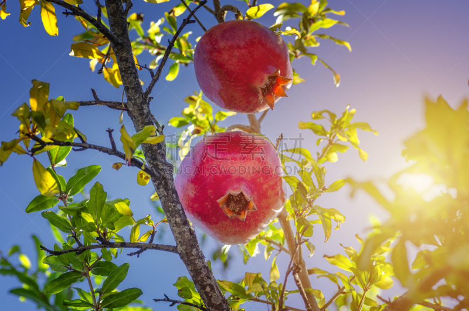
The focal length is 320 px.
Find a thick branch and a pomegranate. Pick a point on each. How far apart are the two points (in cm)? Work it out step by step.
Thick branch: at (114, 245), depth ≈ 26.0 cm
Pomegranate: at (231, 186), depth ≈ 28.4 cm
Difference across the image ≈ 10.6 cm
Depth difference = 28.4 - 26.0 = 2.4 cm
Straight-line distance = √(difference across the image² + depth difference²) = √(10.6² + 2.4²) = 10.9 cm
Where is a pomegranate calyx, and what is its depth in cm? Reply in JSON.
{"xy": [274, 88], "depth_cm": 31.8}
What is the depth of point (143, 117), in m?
0.293
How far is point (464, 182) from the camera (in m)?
0.166
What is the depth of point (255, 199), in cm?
29.0
